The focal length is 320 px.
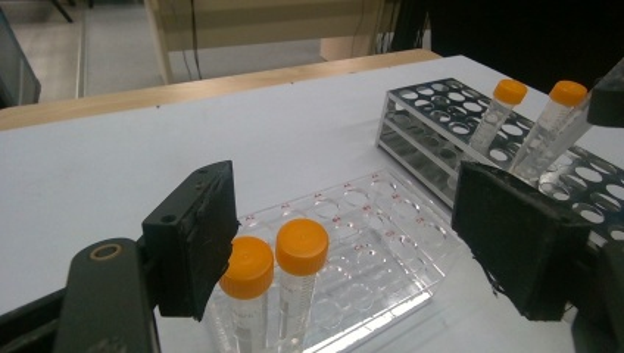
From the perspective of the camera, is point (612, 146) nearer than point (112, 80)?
Yes

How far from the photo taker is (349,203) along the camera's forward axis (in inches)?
8.50

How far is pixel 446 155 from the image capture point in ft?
1.012

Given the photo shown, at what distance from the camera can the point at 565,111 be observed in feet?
0.810

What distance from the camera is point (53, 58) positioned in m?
2.159

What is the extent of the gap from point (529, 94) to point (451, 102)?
1.026 feet

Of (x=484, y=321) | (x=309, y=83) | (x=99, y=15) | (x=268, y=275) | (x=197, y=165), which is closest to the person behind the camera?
(x=268, y=275)

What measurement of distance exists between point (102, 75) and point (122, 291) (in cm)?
244.8

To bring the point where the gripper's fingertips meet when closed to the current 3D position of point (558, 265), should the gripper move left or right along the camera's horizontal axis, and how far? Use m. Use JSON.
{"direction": "right", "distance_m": 0.042}

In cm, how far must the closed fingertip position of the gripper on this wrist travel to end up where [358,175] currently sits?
23.8

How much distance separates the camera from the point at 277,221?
0.199m

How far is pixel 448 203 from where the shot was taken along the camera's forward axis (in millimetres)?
311

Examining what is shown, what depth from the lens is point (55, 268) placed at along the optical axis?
237mm

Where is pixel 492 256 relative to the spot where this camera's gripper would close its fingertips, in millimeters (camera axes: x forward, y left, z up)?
(-27, -38, -19)

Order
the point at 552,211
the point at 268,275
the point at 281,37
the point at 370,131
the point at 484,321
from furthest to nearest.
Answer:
1. the point at 281,37
2. the point at 370,131
3. the point at 484,321
4. the point at 268,275
5. the point at 552,211

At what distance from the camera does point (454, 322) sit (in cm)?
22.9

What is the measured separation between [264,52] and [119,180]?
222.7cm

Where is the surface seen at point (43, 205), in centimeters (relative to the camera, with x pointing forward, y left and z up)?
(28.2, 23.9, -2.5)

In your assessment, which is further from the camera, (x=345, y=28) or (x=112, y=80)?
(x=112, y=80)

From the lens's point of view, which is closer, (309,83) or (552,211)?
(552,211)

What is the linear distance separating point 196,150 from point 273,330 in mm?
252

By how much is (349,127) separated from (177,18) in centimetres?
131.5

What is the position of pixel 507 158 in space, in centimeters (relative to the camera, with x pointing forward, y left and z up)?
(26.2, -16.1, 1.5)

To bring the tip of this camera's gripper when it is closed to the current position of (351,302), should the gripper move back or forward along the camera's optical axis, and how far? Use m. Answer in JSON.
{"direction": "forward", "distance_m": 0.054}

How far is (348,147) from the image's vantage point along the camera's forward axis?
0.384 metres

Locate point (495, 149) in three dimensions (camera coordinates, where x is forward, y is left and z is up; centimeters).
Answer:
(27.2, -15.6, 2.4)

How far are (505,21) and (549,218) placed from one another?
1387 millimetres
